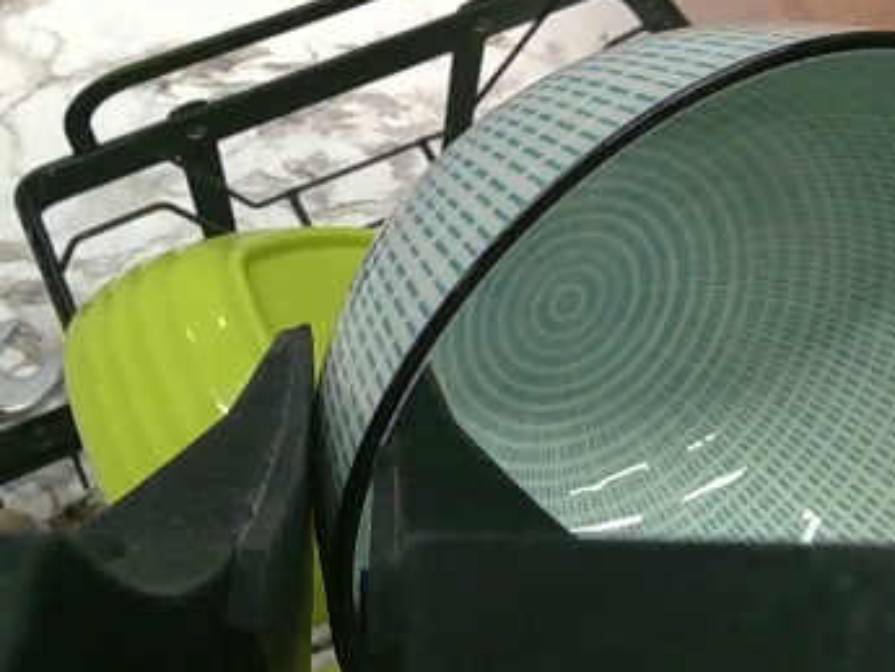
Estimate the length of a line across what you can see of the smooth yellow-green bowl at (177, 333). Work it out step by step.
True span ≈ 8.2 cm
Opposite edges: (75, 416), (363, 230)
Apparent span = √((363 - 75)² + (416 - 230)²) = 343 px
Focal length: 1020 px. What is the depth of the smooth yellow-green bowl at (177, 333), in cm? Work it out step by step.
Depth = focal length · true span / apparent span = 1020 · 8.2 / 343 = 24.4 cm
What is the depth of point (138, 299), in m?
0.230
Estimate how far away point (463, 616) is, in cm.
3.2
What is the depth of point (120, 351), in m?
0.225
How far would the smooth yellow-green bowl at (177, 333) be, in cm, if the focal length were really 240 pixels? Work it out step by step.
Depth = focal length · true span / apparent span = 240 · 8.2 / 343 = 5.7 cm
